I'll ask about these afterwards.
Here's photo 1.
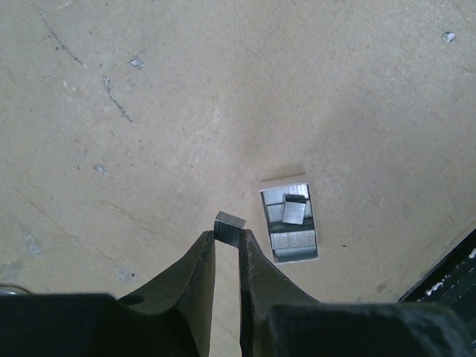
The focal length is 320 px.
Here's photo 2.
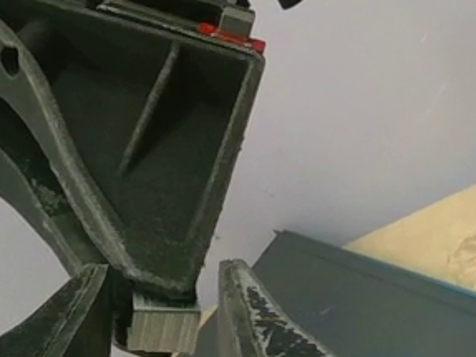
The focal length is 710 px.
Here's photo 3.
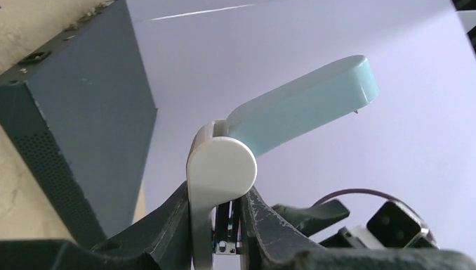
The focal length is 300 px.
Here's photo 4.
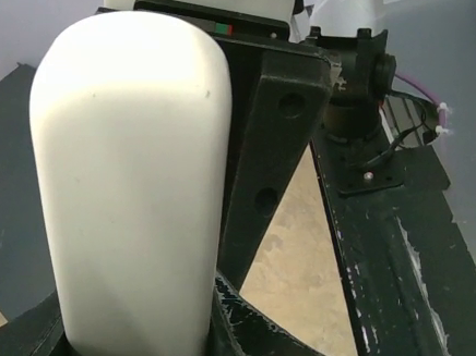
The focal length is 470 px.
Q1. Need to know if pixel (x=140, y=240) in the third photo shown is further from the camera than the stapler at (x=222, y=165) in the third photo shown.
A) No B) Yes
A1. A

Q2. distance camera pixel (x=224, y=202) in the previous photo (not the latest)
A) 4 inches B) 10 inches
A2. A

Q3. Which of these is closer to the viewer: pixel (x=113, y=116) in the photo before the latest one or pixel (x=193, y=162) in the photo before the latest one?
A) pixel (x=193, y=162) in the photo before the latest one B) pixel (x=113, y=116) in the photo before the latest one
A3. A

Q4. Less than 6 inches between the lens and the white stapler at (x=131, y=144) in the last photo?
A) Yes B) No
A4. A

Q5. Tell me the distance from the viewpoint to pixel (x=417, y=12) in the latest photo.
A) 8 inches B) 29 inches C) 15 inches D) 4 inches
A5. B

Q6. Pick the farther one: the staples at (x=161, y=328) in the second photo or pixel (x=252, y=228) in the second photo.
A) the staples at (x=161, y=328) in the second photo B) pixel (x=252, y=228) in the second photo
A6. B

